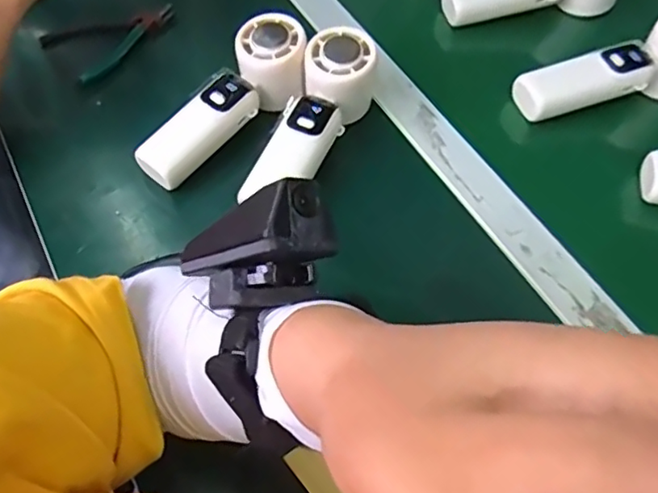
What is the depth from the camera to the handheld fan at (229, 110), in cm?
46.1
